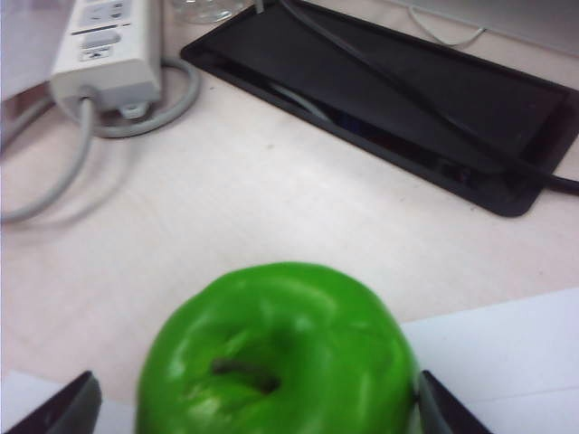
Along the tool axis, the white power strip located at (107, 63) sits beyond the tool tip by 18 cm.
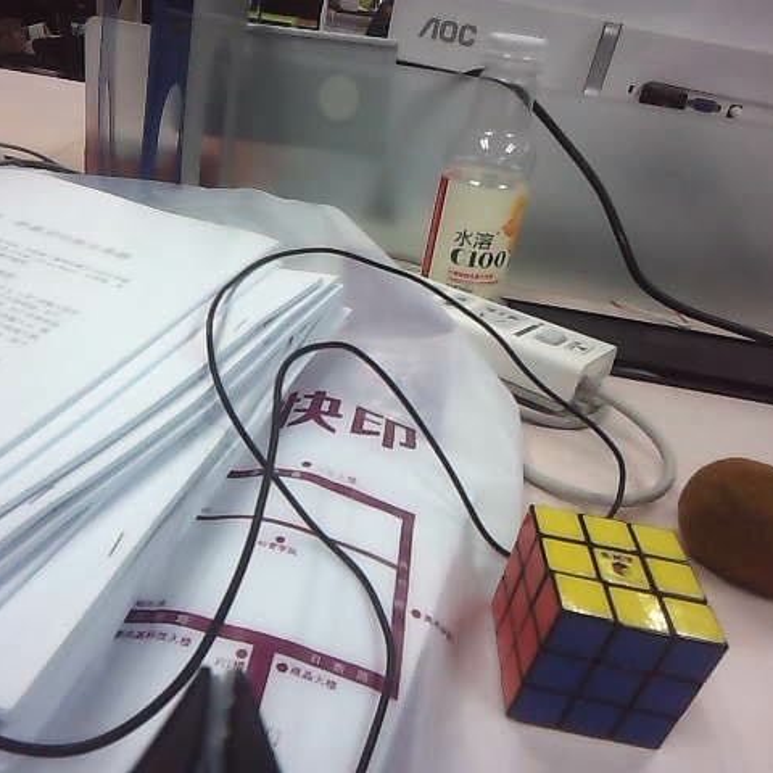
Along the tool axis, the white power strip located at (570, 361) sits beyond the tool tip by 32 cm.
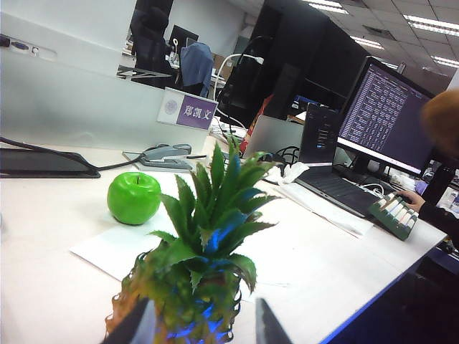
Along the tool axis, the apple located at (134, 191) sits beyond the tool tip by 33 cm.
